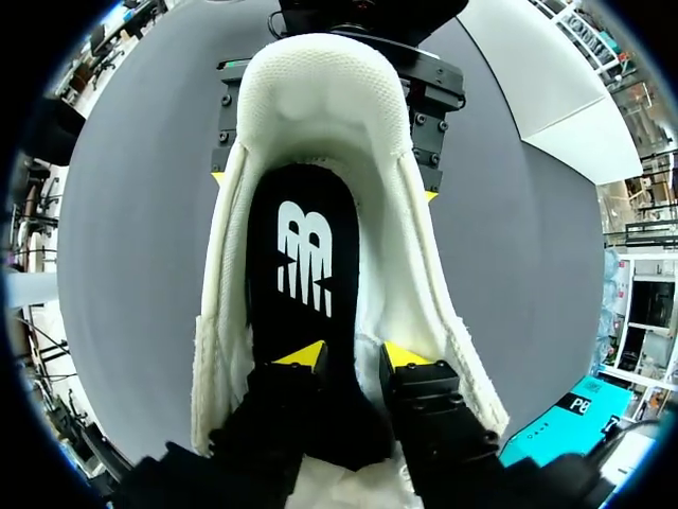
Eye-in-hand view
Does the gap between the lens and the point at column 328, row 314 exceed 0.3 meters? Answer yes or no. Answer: No
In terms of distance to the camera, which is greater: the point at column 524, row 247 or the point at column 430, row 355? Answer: The point at column 524, row 247 is the more distant one.
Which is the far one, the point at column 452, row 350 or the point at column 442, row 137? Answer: It's the point at column 442, row 137.
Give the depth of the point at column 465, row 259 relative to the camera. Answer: Roughly 0.17 meters.
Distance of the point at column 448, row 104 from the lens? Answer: I'd say 0.09 meters.
